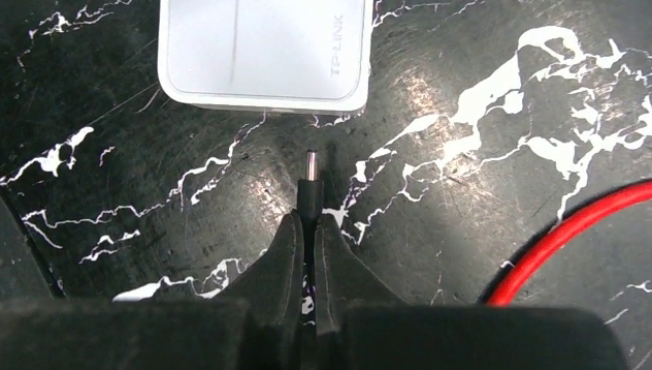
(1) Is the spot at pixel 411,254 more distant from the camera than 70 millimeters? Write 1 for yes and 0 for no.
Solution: 1
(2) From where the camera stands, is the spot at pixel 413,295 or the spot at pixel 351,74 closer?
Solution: the spot at pixel 351,74
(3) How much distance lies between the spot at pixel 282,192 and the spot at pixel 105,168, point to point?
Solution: about 70 millimeters
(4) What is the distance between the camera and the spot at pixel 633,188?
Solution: about 157 millimeters
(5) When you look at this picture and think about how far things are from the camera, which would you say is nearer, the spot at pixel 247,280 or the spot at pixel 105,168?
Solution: the spot at pixel 247,280
